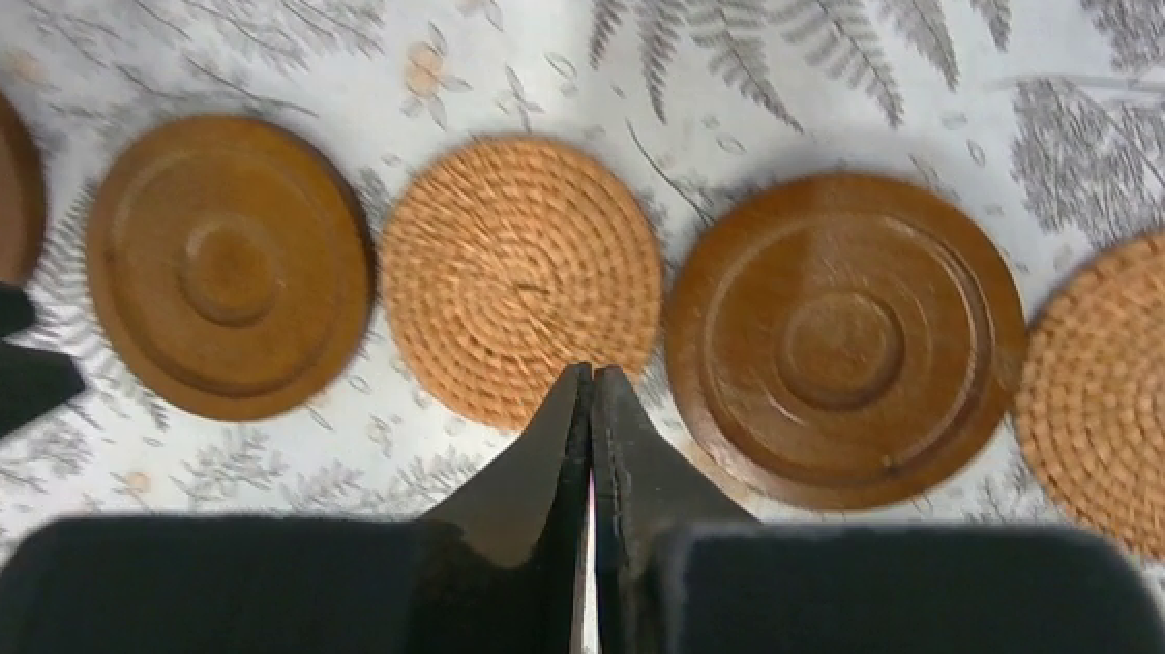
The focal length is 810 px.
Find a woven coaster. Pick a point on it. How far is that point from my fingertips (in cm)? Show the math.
Where the fingertips would meet: at (593, 384), depth ≈ 14.9 cm
Woven coaster: at (1134, 398), depth ≈ 24.5 cm
Ahead = object depth - fingertip depth = 24.5 - 14.9 = 9.6 cm
Right of the fingertips ≈ 16.5 cm
Down from the fingertips ≈ 1.7 cm
Total distance = √(ahead² + right² + down²) = √(9.6² + 16.5² + 1.7²) = 19.2 cm
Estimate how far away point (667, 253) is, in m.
0.266
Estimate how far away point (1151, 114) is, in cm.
23.6
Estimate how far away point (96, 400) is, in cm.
31.2
